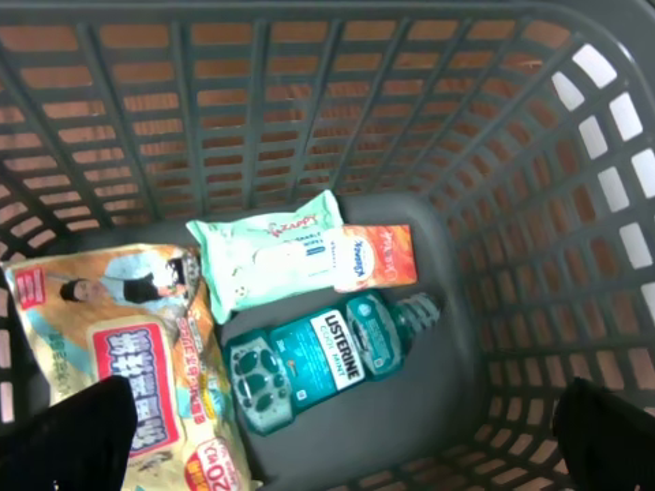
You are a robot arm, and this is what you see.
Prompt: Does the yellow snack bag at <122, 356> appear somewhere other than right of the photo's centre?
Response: yes

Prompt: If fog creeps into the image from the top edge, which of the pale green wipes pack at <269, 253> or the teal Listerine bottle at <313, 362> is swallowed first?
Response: the pale green wipes pack

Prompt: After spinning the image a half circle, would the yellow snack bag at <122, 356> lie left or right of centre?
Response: right

